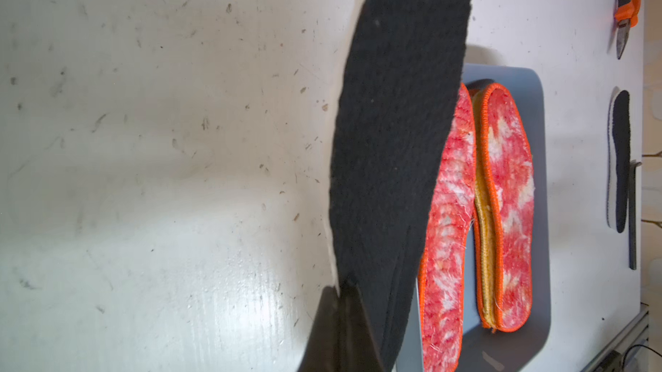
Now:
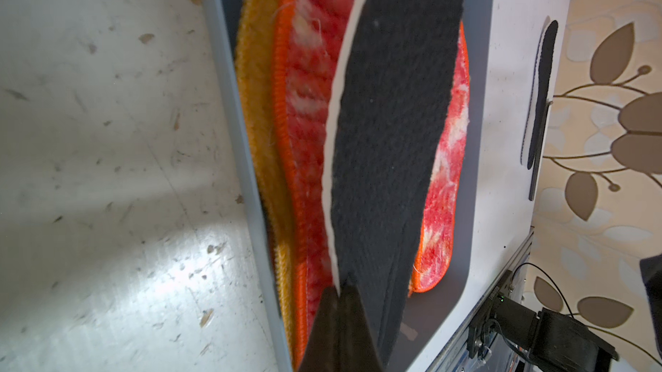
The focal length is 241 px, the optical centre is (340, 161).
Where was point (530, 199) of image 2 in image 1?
[632, 268]
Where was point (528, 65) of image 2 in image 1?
[598, 132]
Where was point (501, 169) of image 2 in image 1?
[581, 230]
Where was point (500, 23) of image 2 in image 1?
[559, 104]
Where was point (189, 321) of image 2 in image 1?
hidden
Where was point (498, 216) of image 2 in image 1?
[586, 280]
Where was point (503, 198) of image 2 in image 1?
[590, 261]
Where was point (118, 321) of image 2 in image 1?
hidden
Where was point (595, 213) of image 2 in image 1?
out of view
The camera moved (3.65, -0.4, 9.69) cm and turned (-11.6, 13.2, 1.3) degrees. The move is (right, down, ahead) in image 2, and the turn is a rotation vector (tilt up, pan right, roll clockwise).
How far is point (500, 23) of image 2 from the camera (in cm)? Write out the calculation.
In image 1: (559, 104)
Lens distortion: small, but non-square pixels can throw off triangulation
Estimated depth ~ 28.1 cm
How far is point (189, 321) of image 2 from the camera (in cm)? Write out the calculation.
In image 1: hidden, so can't triangulate
Estimated depth ~ 11.1 cm
